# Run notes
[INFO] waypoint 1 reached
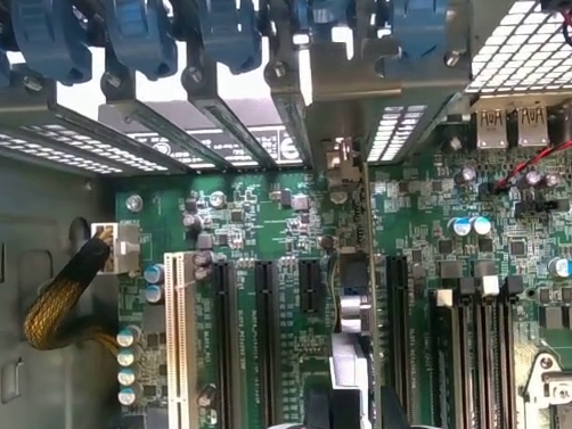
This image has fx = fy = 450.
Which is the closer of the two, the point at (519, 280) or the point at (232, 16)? point at (232, 16)
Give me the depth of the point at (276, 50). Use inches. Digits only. 4.3
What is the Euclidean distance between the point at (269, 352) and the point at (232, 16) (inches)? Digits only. 6.2
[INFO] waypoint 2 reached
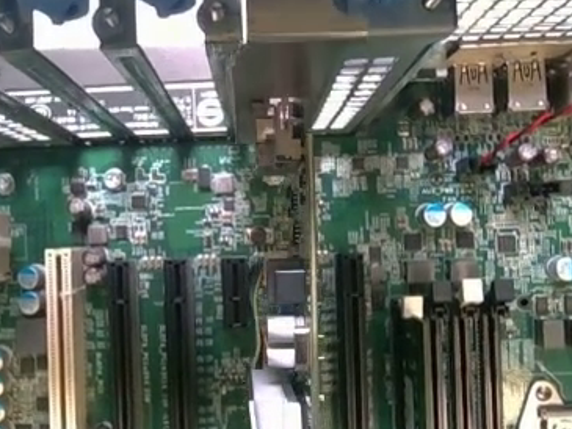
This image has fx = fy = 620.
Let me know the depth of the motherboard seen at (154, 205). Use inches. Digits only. 8.9
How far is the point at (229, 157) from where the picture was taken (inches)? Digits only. 9.0
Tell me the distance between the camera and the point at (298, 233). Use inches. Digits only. 8.9
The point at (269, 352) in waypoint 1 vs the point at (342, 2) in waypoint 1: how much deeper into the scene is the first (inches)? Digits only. 4.4
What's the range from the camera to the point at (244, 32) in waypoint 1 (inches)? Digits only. 3.9
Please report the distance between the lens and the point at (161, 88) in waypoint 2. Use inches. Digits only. 6.1
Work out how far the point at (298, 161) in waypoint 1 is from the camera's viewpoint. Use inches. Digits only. 8.3
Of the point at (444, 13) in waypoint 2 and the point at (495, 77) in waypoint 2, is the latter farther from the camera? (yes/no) yes
